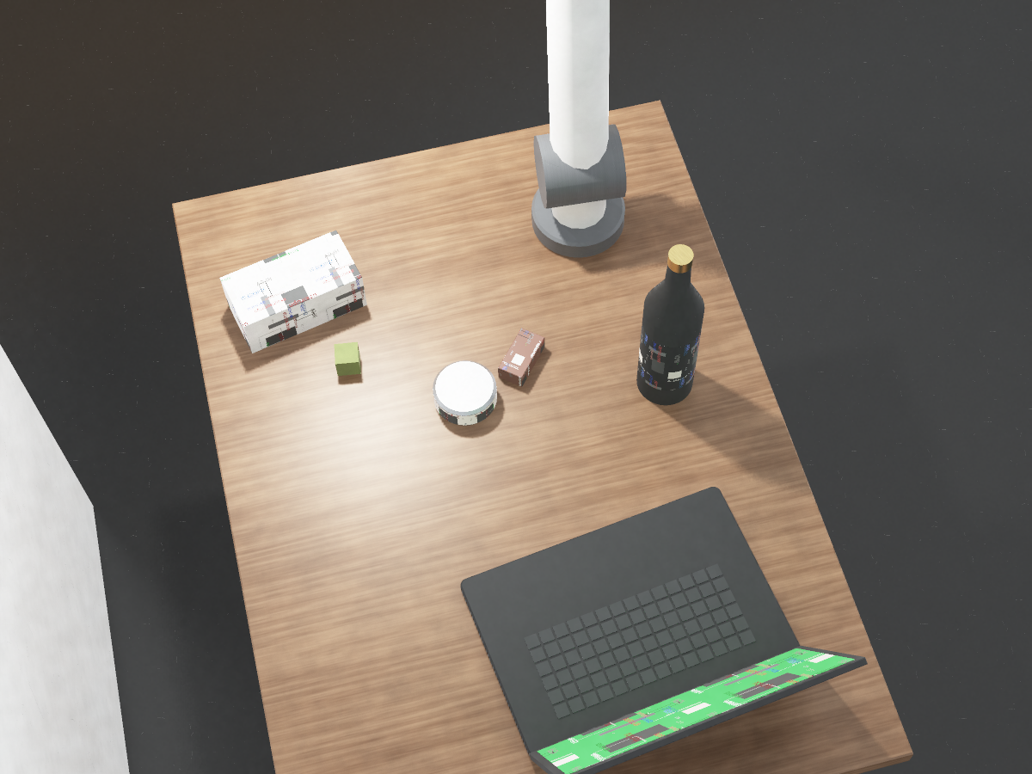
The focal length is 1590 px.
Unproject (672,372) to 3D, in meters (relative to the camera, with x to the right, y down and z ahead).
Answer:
(0.203, -0.018, 2.059)

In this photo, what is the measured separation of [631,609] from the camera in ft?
6.486

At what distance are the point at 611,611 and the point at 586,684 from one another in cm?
10.0

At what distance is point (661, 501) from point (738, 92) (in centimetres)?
168.3

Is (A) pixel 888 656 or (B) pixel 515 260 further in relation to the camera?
(A) pixel 888 656

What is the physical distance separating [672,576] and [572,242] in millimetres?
510

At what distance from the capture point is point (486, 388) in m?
2.112

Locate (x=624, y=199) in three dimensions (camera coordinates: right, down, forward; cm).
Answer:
(15.8, -27.2, 230.5)

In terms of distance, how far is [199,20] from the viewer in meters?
3.646

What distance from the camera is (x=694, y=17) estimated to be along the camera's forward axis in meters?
3.624

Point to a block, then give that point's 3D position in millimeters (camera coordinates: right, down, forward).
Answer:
(347, 359), at (-227, -38, 2142)

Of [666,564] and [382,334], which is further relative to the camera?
[382,334]

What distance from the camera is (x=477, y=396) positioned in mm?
2106

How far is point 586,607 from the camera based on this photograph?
1.980 metres

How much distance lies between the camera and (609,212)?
2.250 meters

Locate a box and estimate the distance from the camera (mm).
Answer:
(521, 357), 2146 mm

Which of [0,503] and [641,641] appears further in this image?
[0,503]

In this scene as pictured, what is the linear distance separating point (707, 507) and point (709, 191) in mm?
1463

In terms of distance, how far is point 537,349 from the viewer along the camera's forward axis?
2.152m
